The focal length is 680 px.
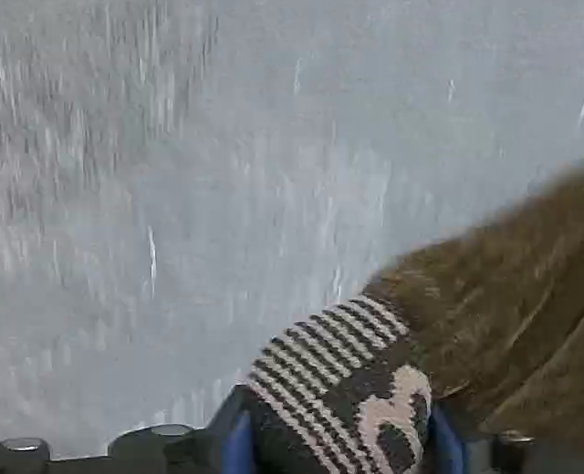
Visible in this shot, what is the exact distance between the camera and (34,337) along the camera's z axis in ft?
0.560

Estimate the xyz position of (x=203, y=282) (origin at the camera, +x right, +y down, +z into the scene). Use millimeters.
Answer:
(-24, 12, 183)

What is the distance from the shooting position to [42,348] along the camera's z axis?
0.557ft

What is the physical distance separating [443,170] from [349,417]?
10.4cm

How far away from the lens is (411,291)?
15.8 cm

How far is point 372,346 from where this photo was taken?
0.140m

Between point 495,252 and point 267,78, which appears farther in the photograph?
point 267,78

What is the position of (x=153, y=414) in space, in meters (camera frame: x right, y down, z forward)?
(-0.035, 0.044, 0.166)

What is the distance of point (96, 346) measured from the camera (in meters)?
0.172

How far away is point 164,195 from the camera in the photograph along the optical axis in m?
0.193

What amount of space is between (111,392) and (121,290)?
28 mm

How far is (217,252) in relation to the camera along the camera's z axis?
18.7 cm

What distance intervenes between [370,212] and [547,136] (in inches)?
2.85

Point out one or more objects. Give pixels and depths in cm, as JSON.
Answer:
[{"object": "waistband", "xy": [357, 411], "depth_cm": 12.8}]

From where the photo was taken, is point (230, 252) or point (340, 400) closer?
point (340, 400)

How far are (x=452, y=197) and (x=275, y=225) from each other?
0.055 metres

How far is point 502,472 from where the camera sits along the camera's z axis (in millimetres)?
99

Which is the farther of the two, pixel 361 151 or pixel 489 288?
pixel 361 151
